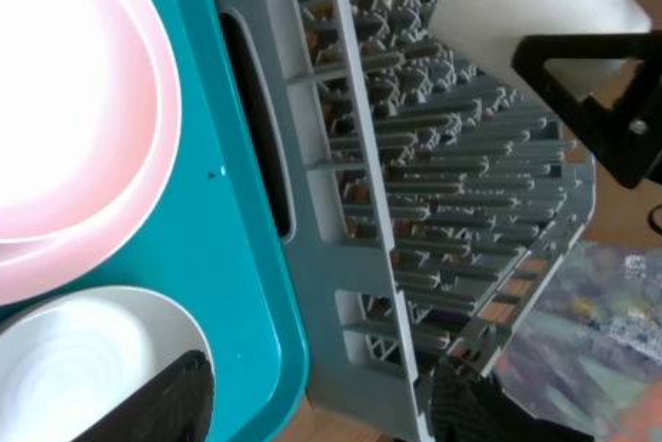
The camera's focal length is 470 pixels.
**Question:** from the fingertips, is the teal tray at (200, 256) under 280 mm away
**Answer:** Yes.

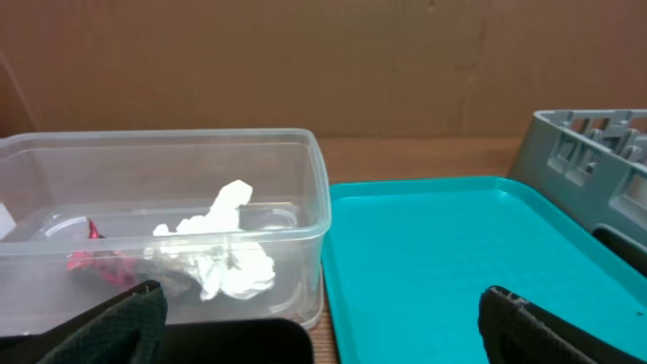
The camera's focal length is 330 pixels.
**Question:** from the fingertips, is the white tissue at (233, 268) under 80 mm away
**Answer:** No.

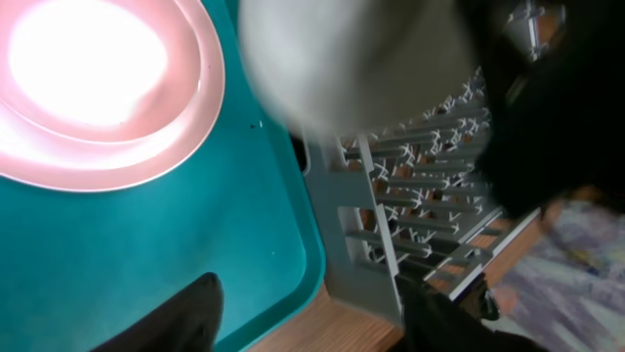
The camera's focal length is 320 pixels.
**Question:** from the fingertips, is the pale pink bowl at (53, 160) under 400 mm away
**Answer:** Yes.

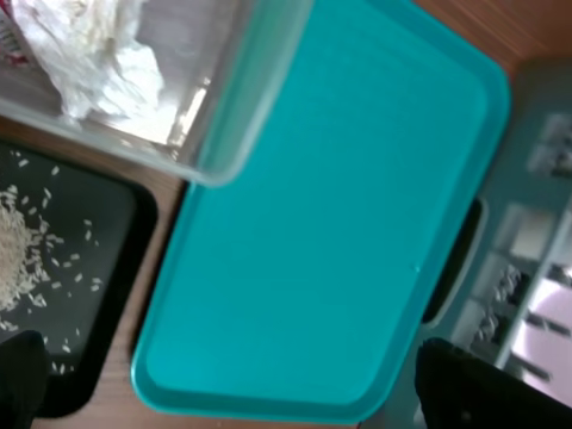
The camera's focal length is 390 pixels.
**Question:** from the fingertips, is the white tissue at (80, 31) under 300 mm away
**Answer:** Yes.

